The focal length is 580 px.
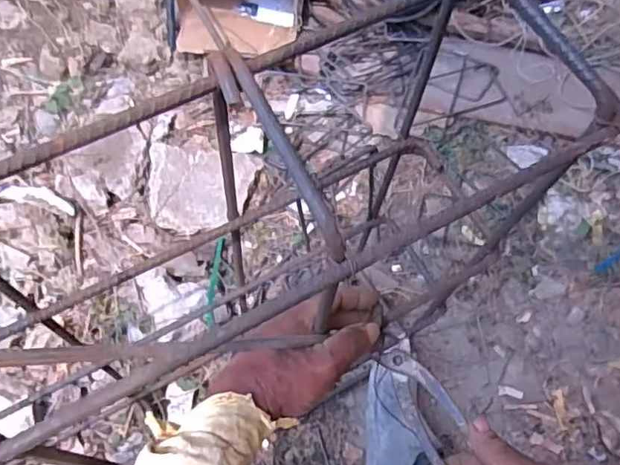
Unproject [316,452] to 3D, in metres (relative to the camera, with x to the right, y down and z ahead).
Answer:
(0.010, 0.309, 0.786)

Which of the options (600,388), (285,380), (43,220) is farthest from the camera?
(43,220)

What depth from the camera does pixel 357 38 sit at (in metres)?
1.13

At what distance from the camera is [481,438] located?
0.40m

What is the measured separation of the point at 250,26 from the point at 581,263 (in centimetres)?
71.9

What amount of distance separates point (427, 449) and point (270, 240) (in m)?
0.56

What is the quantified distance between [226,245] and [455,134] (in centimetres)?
44.8

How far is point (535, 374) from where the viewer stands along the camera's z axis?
81.1 centimetres

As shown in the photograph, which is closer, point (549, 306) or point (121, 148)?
point (549, 306)

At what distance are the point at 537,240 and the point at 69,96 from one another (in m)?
0.84

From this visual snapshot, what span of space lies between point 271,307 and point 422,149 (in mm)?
324

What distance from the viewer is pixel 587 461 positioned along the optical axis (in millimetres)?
760

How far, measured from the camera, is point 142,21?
1.18 metres

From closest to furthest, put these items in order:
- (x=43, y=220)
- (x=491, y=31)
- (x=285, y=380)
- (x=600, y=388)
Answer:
(x=285, y=380)
(x=600, y=388)
(x=43, y=220)
(x=491, y=31)

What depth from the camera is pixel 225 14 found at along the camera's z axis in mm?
1166

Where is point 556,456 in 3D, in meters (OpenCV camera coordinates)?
(0.339, 0.308, 0.761)

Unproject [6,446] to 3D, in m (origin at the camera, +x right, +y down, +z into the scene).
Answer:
(-0.131, 0.093, 0.248)

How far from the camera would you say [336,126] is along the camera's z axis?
1073mm

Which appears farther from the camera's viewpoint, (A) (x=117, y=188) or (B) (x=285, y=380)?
(A) (x=117, y=188)

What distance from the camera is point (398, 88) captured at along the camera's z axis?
3.592ft

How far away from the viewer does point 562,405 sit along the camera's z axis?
0.80 meters

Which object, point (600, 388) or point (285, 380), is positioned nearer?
point (285, 380)

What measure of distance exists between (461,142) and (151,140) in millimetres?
533
